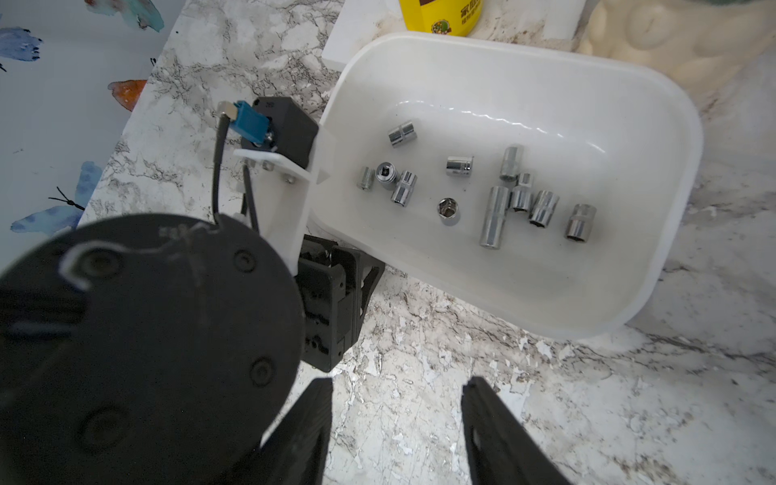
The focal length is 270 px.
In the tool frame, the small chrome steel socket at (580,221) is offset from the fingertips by fourteen centimetres to the right, one centimetre up and thirteen centimetres forward.
